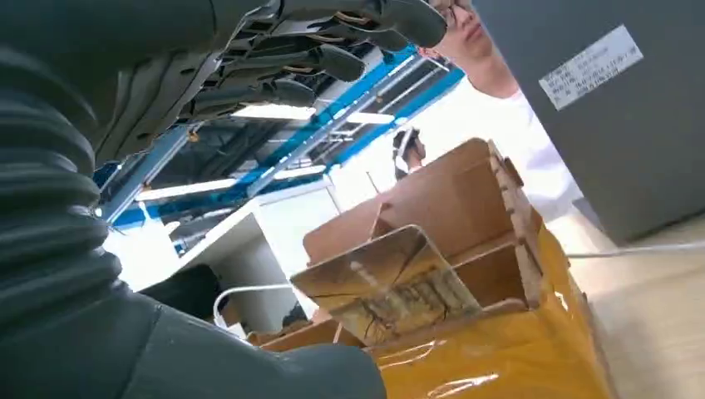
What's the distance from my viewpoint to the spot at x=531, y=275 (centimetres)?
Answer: 13.8
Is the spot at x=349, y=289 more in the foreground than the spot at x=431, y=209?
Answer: yes
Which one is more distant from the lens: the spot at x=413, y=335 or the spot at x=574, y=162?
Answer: spot at x=574, y=162
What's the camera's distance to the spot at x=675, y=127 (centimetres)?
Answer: 28.9
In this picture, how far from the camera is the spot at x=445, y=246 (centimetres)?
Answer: 28.4
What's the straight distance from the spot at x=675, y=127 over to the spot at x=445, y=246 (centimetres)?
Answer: 21.3
